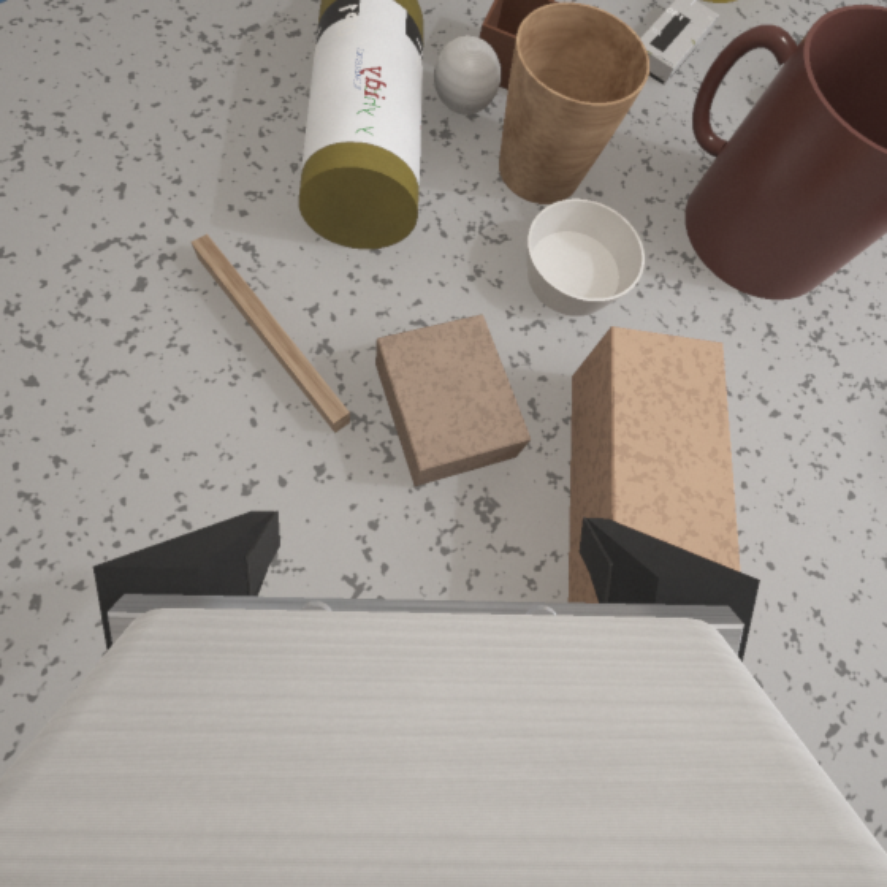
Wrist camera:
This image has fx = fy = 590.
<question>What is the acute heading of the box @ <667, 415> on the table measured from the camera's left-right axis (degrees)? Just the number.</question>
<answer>85</answer>
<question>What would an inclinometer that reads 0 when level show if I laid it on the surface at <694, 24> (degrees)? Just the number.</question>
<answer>1</answer>
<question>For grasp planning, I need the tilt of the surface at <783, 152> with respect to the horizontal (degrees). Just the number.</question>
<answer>90</answer>
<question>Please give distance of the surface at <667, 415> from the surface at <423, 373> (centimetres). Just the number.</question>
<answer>11</answer>
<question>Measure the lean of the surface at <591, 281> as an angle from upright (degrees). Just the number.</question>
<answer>90</answer>
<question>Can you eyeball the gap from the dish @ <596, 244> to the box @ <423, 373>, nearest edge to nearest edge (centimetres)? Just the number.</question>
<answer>4</answer>
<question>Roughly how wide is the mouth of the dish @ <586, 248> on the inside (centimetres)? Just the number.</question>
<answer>6</answer>
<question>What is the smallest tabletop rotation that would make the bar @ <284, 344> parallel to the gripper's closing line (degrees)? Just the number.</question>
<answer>50</answer>
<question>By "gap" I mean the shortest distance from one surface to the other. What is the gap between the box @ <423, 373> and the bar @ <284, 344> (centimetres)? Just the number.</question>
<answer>2</answer>
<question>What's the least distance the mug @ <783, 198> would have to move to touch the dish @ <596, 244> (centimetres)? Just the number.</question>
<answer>5</answer>
